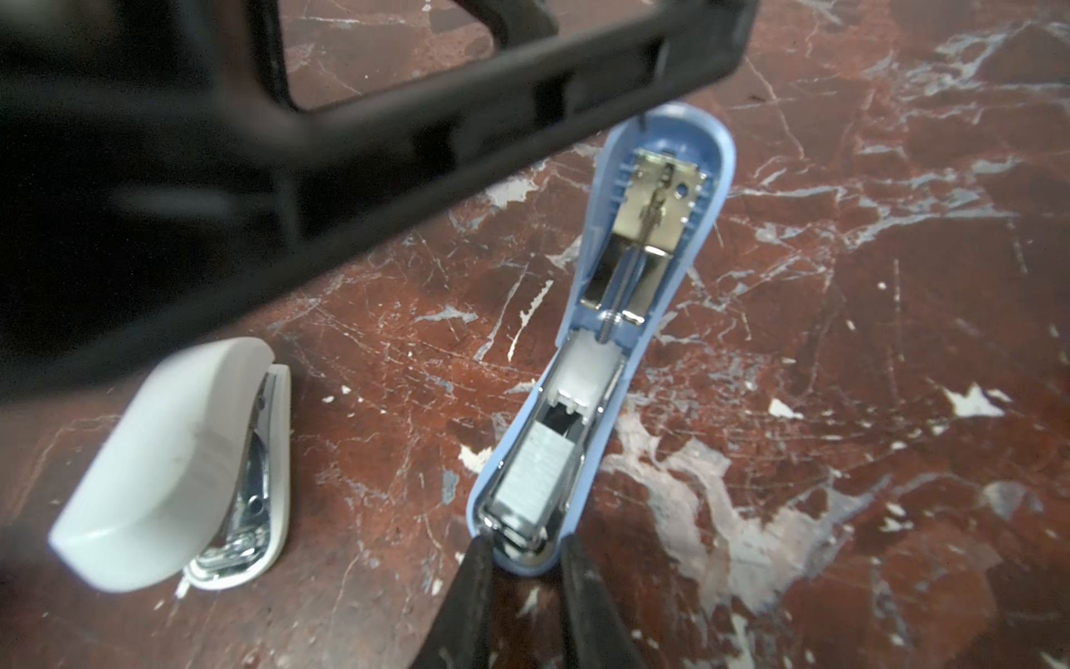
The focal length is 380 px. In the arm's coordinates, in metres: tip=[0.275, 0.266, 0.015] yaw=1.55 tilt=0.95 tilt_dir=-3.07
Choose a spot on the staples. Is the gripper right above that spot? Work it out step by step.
Staples: pixel (535, 463)
Going straight down, the gripper lands at: (518, 552)
Offset right in the image ≈ 0.006 m
Offset up in the image ≈ 0.020 m
Image right, in the arm's axes = (cos(yaw), sin(yaw)) = (cos(1.55), sin(1.55)) = (0.021, 1.000)
Image up, in the arm's axes = (-sin(yaw), cos(yaw)) = (-1.000, 0.021)
Move = offset right × image right + offset up × image up = 0.006 × (0.021, 1.000) + 0.020 × (-1.000, 0.021) = (-0.020, 0.006) m
New position = tip + move = (0.275, 0.266) + (-0.020, 0.006) = (0.255, 0.272) m
Distance to move = √((-0.020)² + 0.006²) = 0.021 m
Lined up (within 0.02 m)? 0.021 ≥ 0.02, so no
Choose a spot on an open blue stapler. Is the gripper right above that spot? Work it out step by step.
Open blue stapler: pixel (602, 358)
Going straight down, the gripper lands at: (518, 552)
Offset right in the image ≈ 0.025 m
Offset up in the image ≈ 0.045 m
Image right, in the arm's axes = (cos(yaw), sin(yaw)) = (cos(1.55), sin(1.55)) = (0.021, 1.000)
Image up, in the arm's axes = (-sin(yaw), cos(yaw)) = (-1.000, 0.021)
Move = offset right × image right + offset up × image up = 0.025 × (0.021, 1.000) + 0.045 × (-1.000, 0.021) = (-0.044, 0.026) m
New position = tip + move = (0.275, 0.266) + (-0.044, 0.026) = (0.231, 0.292) m
Distance to move = √((-0.044)² + 0.026²) = 0.051 m
Lined up (within 0.02 m)? 0.051 ≥ 0.02, so no
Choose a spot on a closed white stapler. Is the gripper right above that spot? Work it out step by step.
Closed white stapler: pixel (174, 457)
Going straight down, the gripper lands at: (518, 552)
Offset right in the image ≈ -0.073 m
Offset up in the image ≈ 0.017 m
Image right, in the arm's axes = (cos(yaw), sin(yaw)) = (cos(1.55), sin(1.55)) = (0.021, 1.000)
Image up, in the arm's axes = (-sin(yaw), cos(yaw)) = (-1.000, 0.021)
Move = offset right × image right + offset up × image up = -0.073 × (0.021, 1.000) + 0.017 × (-1.000, 0.021) = (-0.019, -0.073) m
New position = tip + move = (0.275, 0.266) + (-0.019, -0.073) = (0.256, 0.193) m
Distance to move = √((-0.019)² + (-0.073)²) = 0.075 m
Lined up (within 0.02 m)? 0.075 ≥ 0.02, so no
